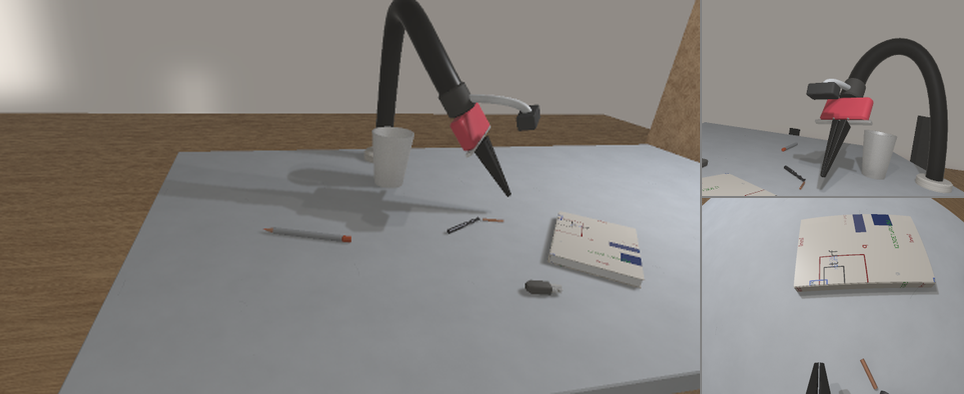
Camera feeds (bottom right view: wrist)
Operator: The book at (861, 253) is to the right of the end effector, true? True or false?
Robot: True.
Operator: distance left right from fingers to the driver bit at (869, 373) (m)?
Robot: Roughly 0.054 m right.
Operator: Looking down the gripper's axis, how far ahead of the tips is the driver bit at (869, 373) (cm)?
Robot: Approximately 1.2 cm.
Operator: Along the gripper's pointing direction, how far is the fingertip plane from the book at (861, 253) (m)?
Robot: That'd be 0.086 m.
